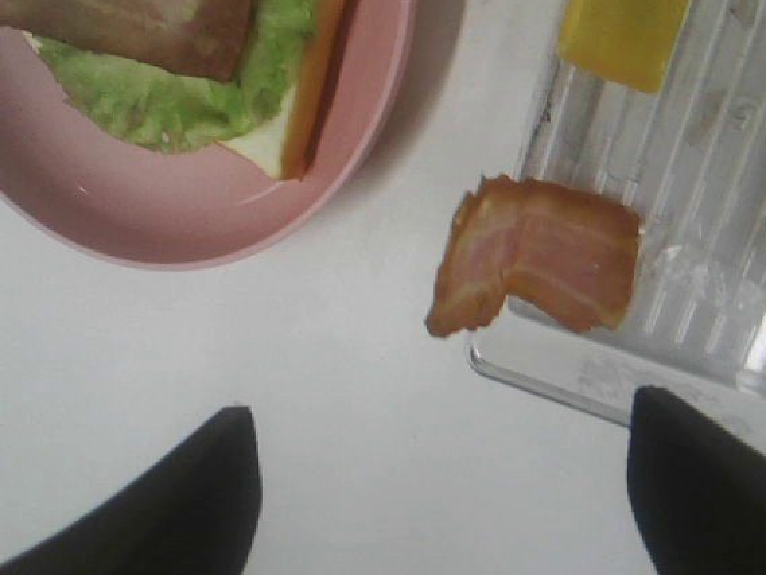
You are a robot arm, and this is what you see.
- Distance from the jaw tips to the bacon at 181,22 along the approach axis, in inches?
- 6.0 inches.
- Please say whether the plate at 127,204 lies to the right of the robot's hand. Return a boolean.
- False
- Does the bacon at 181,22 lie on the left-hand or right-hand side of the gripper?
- Left.
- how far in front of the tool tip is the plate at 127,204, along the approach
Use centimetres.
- 17.5 centimetres.
